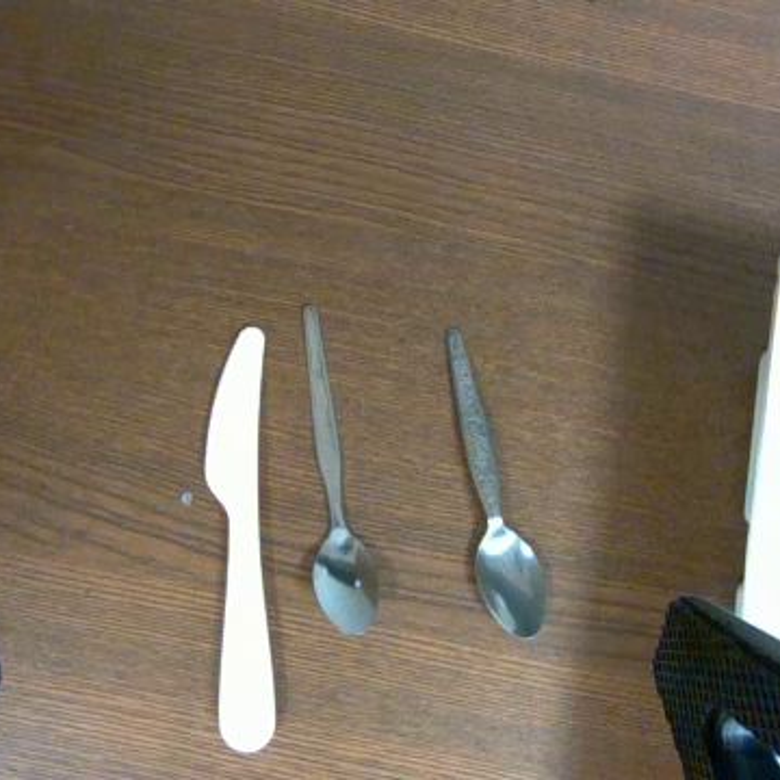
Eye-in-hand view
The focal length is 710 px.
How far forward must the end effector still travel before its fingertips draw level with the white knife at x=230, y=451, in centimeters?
19.1 centimeters.

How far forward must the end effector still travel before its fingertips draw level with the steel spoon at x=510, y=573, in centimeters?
16.3 centimeters.

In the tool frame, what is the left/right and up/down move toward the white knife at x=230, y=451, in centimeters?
You'd move 4.3 centimeters to the left and 8.5 centimeters down.

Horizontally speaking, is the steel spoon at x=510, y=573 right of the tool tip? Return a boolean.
True

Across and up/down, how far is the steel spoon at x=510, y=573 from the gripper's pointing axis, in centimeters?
The sideways and vertical offset from the gripper's axis to the steel spoon at x=510, y=573 is 7.6 centimeters to the right and 12.8 centimeters down.

